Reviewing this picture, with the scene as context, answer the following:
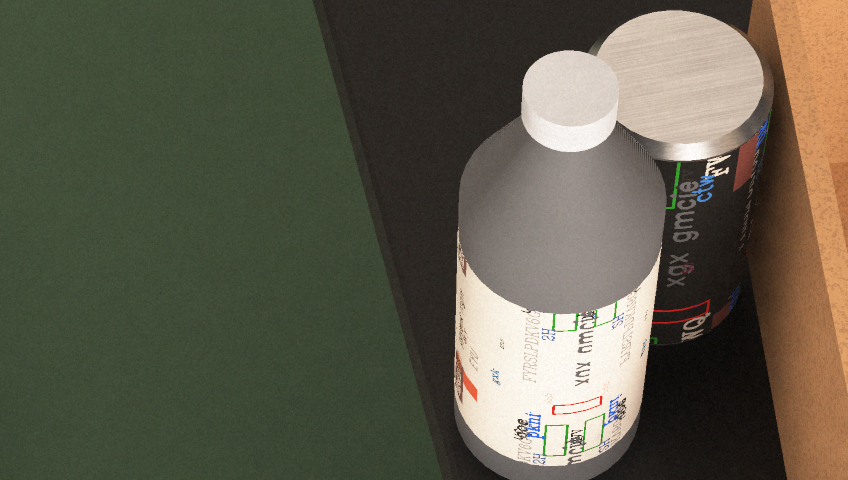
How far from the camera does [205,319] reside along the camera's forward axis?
1.79 metres

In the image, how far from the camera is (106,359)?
177.3 cm

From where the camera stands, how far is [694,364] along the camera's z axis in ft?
3.41

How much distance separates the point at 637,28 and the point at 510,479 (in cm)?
16.9

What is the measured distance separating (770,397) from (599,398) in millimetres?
93

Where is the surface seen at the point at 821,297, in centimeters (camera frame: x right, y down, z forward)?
(13.0, 1.9, 92.3)

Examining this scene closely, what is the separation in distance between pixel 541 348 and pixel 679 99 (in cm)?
9.8

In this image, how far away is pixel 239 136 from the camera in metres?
1.87

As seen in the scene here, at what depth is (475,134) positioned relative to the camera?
3.605 feet

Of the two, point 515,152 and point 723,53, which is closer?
point 515,152

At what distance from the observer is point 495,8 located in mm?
1135

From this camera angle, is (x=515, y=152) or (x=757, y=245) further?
(x=757, y=245)

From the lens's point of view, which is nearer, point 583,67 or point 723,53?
point 583,67

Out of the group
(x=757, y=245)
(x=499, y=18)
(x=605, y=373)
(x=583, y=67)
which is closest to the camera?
(x=583, y=67)

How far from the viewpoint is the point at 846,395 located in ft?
2.93

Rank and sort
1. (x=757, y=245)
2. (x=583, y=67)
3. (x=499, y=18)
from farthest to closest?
(x=499, y=18) > (x=757, y=245) > (x=583, y=67)

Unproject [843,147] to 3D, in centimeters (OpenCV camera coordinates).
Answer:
(16.1, -3.5, 108.0)

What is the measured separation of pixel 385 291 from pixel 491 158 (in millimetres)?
900

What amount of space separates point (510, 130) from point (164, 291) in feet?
3.03

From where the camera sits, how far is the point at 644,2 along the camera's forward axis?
113.7 centimetres

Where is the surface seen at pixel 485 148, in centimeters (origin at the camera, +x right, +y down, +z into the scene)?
(2.0, -3.0, 91.8)

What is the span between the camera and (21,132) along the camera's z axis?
1875mm

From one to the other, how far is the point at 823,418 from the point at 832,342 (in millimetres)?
35
